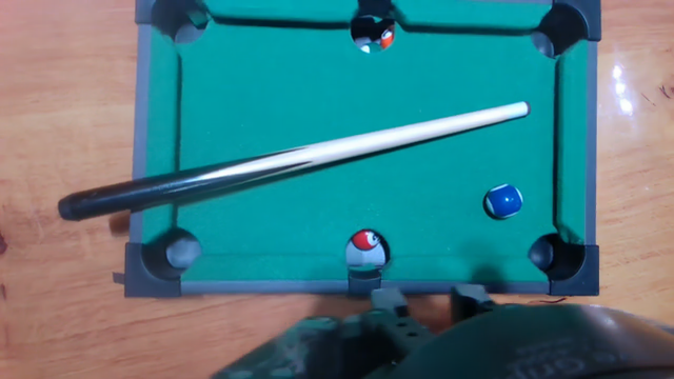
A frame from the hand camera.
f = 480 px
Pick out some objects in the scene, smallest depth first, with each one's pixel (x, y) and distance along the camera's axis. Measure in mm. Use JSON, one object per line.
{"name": "wooden cue stick", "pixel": [150, 192], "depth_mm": 324}
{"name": "green mini pool table", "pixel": [509, 206], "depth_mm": 355}
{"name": "blue striped billiard ball", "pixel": [502, 201], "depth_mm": 356}

